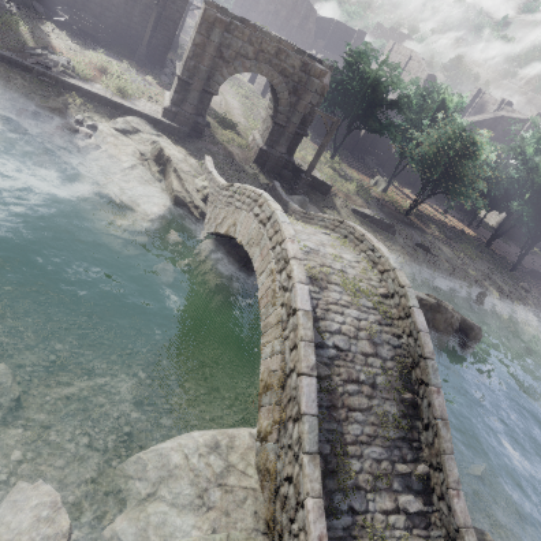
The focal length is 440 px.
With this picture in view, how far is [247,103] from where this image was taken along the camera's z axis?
124 feet

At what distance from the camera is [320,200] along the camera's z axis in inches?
1061

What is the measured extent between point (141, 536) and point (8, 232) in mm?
10265

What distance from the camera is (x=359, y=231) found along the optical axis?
48.2 ft

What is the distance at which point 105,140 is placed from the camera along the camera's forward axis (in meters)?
19.4

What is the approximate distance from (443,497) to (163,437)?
21.2ft

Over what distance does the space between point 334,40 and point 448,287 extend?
61365mm

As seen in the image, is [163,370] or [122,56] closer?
[163,370]

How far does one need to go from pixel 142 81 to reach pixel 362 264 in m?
19.2

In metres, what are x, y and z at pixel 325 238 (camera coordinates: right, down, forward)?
(1.87, -1.12, 14.65)

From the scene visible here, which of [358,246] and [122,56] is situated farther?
[122,56]

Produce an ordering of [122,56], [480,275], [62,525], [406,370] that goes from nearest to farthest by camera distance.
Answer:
1. [62,525]
2. [406,370]
3. [122,56]
4. [480,275]

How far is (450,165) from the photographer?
31570 millimetres

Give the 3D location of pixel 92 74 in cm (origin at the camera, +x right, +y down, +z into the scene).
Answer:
(-942, -1043, 2273)

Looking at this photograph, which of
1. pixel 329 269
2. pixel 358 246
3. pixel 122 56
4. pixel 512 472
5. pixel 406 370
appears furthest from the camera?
pixel 122 56

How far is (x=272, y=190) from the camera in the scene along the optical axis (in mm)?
22107

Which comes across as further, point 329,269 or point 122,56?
point 122,56

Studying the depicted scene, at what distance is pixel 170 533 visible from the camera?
8210 mm

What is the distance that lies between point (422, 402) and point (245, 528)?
16.7ft

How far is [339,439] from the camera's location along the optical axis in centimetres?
944

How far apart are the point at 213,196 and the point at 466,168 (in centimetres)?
2101

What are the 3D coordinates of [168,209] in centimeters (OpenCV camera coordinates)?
(-409, -250, 1753)

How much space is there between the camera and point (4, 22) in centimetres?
2136
